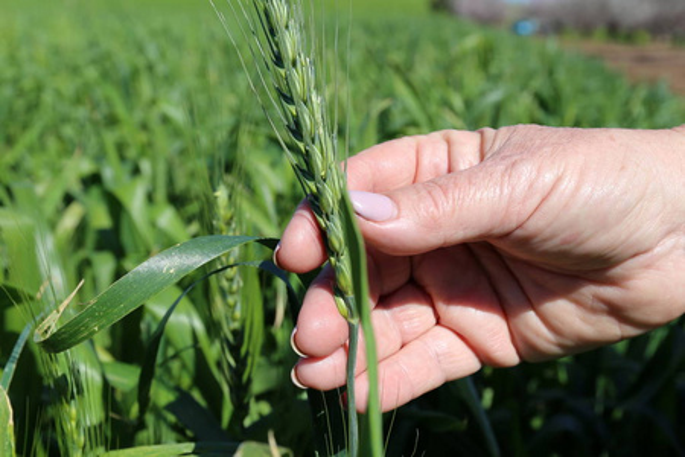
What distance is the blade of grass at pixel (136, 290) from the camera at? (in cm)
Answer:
28.2
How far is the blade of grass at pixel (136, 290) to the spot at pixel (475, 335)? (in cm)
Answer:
15.0
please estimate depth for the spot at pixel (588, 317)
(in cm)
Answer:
38.9
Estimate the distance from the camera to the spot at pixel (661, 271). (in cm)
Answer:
37.8
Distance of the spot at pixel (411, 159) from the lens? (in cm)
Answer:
38.8
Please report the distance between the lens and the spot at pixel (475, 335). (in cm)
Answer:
38.7
